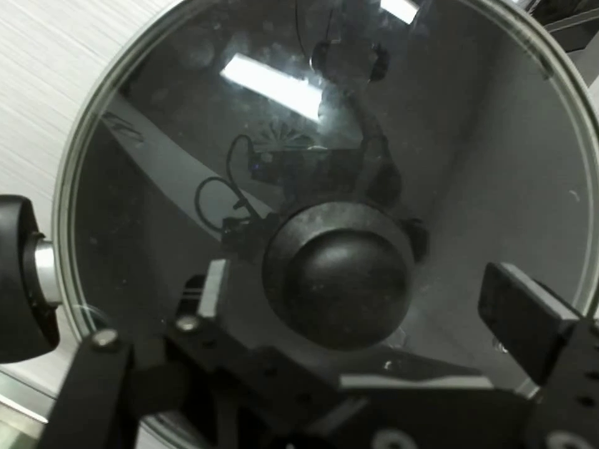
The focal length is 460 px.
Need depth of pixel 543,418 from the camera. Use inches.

3

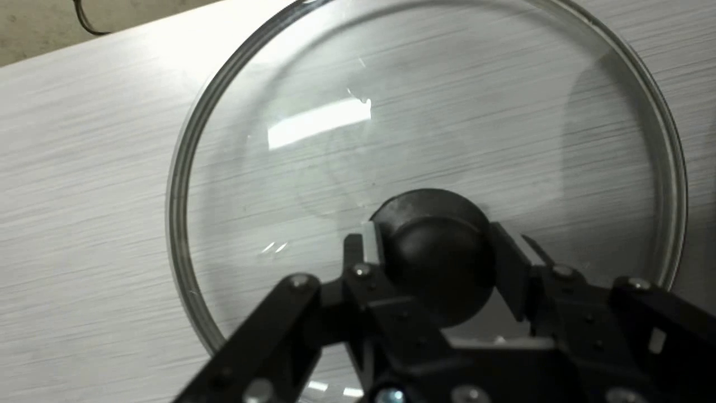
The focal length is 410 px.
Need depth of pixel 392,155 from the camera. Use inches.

9

